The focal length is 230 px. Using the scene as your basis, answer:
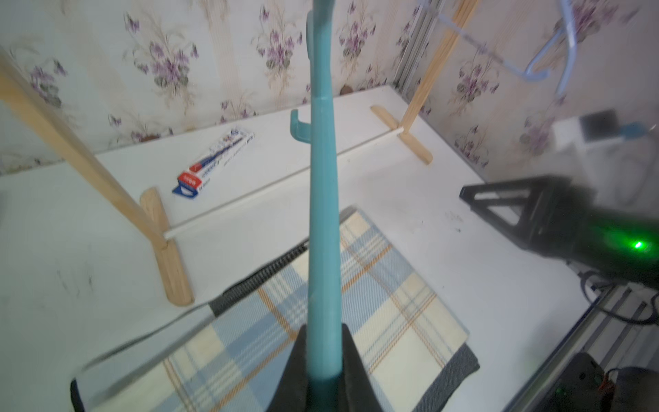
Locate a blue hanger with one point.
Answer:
[534,74]

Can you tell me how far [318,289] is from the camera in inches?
2.89

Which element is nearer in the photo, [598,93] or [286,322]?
[286,322]

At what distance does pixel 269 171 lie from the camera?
505mm

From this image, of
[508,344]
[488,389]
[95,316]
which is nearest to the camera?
[95,316]

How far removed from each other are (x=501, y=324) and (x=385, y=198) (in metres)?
0.296

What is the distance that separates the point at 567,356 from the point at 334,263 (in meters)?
0.570

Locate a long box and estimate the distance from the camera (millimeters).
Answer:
(214, 164), 475 millimeters

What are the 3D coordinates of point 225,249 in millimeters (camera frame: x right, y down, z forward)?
(-175, 76, 406)

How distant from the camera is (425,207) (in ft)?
1.700

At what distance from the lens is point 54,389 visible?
0.289 m

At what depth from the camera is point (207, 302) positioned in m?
0.359

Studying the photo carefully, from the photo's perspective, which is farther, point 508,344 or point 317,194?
point 508,344

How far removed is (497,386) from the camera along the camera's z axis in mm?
362

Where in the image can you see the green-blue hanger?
[322, 213]

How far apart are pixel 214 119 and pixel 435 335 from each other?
628 mm

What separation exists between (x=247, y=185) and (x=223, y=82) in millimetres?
240

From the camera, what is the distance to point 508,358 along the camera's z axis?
384 millimetres

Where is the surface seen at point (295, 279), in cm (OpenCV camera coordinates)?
(-4.8, 11.4, 37.0)

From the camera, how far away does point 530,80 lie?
1.728 ft
